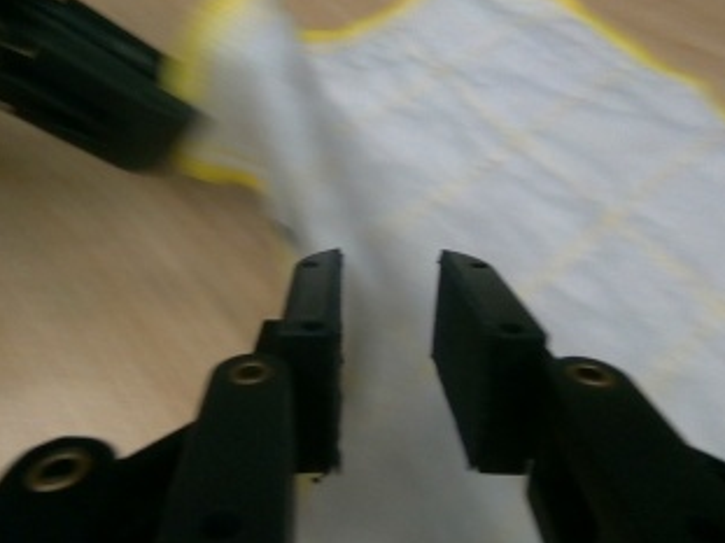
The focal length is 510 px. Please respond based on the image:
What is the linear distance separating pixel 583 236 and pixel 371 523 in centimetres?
12.1

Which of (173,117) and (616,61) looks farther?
(616,61)

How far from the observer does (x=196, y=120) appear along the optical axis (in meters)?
0.151

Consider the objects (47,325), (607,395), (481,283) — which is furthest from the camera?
(47,325)

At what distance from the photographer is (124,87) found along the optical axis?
0.131m

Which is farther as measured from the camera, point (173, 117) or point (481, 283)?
point (173, 117)

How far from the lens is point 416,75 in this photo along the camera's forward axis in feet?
0.708

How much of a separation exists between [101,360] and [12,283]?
4.2 centimetres

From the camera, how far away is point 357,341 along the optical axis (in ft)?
0.491

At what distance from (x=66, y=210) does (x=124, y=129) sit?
0.170 ft

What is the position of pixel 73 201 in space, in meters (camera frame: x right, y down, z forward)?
(-0.102, -0.025, 0.173)

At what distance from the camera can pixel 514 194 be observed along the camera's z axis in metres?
0.189

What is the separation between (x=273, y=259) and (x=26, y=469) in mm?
116

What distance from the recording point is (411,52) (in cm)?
22.3

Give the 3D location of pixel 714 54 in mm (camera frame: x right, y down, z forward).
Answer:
(160, -99, 238)

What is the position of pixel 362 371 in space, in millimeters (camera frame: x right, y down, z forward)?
(0, 29, 145)

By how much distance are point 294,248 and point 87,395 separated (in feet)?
0.248

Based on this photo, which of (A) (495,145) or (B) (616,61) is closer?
(A) (495,145)

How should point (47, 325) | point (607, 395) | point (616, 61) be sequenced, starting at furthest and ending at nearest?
1. point (616, 61)
2. point (47, 325)
3. point (607, 395)

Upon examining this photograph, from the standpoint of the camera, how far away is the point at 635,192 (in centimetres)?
19.5

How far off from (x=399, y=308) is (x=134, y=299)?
8.5 centimetres

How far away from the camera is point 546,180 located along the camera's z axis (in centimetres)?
19.4

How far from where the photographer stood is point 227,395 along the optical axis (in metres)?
0.064
